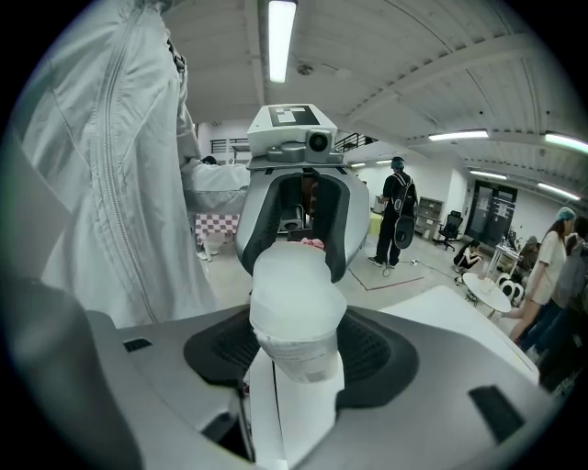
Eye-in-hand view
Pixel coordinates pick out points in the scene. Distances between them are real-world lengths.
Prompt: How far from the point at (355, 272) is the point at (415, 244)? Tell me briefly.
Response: Approximately 9.0 ft.

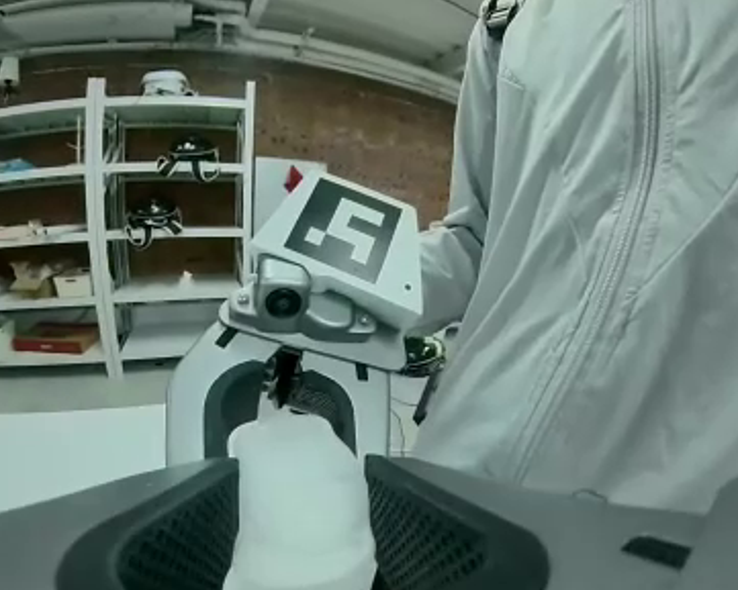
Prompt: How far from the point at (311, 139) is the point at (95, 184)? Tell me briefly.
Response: Approximately 6.5 ft.

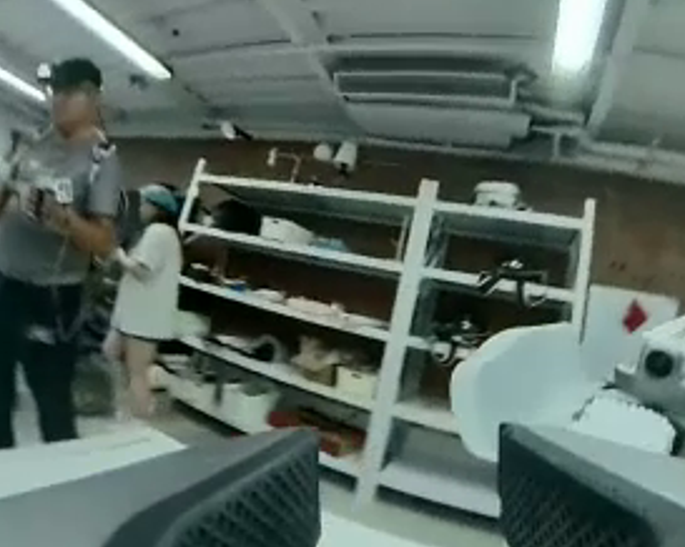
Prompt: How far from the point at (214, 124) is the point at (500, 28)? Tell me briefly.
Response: Approximately 11.0 ft.

